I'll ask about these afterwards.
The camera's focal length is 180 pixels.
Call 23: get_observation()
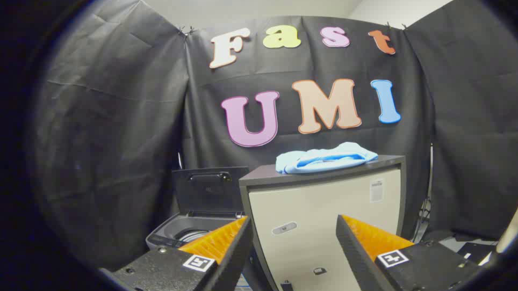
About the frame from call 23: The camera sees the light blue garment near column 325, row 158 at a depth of 0.363 m.
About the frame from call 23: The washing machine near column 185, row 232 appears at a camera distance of 0.581 m.
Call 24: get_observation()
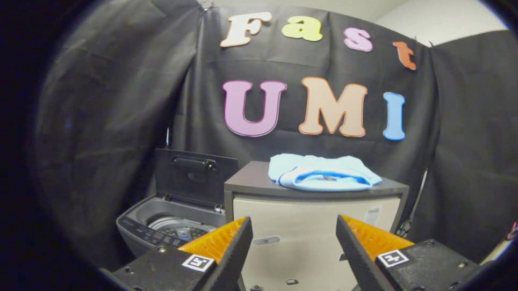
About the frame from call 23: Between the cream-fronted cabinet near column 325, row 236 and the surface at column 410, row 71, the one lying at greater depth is the surface at column 410, row 71.
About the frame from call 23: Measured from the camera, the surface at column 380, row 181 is 0.296 m away.
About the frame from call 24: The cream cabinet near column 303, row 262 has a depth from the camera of 0.280 m.
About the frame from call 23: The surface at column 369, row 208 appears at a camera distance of 0.296 m.
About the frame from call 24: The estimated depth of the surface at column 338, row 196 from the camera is 0.268 m.
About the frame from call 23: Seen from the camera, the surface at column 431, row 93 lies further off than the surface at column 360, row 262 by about 0.647 m.
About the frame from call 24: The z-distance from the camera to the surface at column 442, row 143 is 0.651 m.
